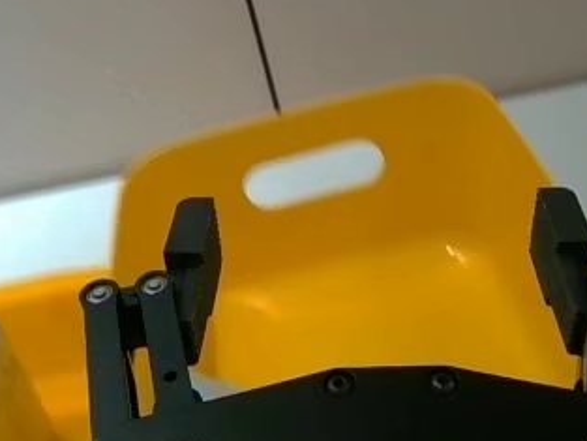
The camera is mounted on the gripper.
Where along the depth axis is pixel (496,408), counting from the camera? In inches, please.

4.6

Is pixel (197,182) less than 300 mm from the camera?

no

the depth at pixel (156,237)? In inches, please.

15.7

